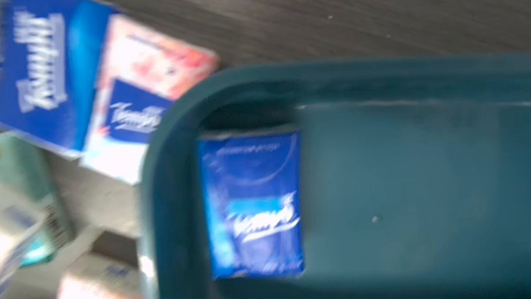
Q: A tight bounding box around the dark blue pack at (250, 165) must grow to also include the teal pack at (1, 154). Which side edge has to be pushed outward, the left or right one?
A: Left.
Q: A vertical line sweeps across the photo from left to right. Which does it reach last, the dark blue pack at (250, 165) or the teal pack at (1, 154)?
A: The dark blue pack.
